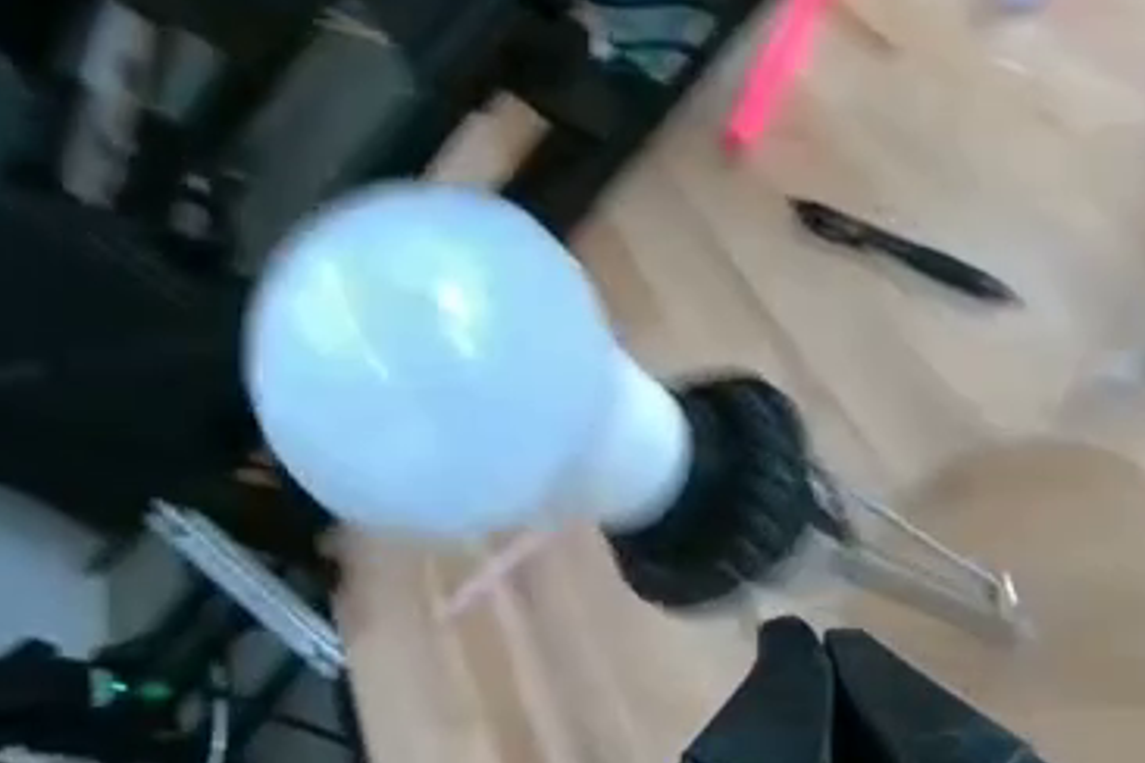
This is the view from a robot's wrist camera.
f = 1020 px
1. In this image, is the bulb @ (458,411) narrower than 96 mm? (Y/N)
Y
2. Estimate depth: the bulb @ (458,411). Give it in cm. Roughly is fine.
Close to 15 cm.
